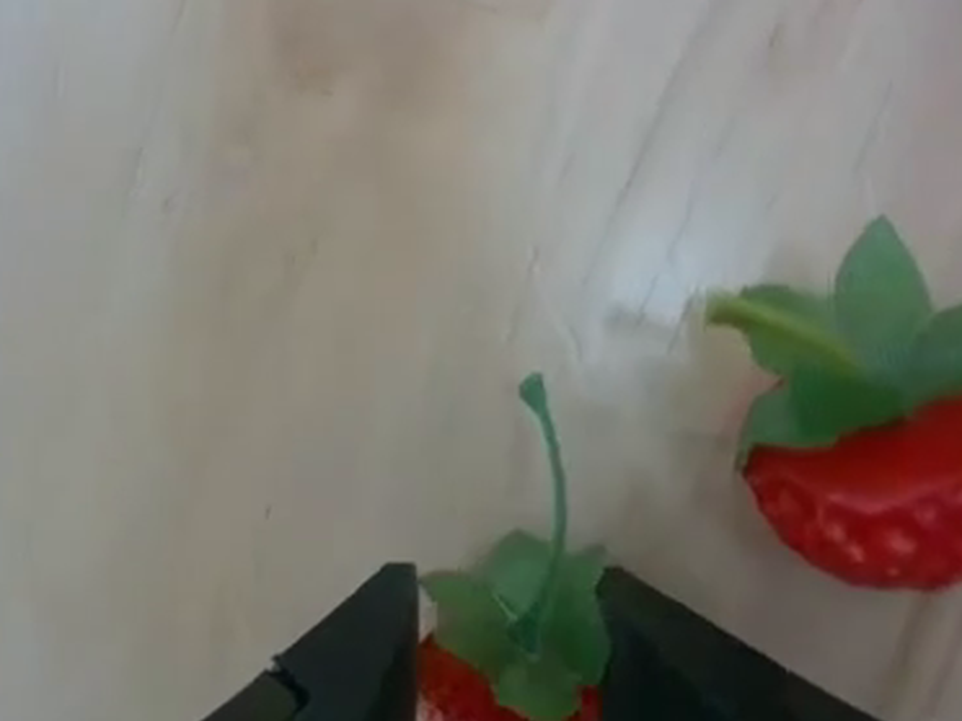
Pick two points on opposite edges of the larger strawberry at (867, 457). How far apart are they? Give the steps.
Physical size: about 3.9 cm
Opposite edges: (848, 583), (902, 239)
Apparent size = sqrt((902 - 848)^2 + (583 - 239)^2) = 348 px
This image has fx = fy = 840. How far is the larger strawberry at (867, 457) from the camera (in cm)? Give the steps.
Depth = focal length * physical size / apparent size = 840 * 3.9 / 348 = 9.4 cm
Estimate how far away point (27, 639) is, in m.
0.119
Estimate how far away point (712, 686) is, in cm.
7.1
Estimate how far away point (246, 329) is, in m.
0.113
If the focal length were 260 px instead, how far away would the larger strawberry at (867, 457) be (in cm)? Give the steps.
Depth = focal length * physical size / apparent size = 260 * 3.9 / 348 = 2.9 cm
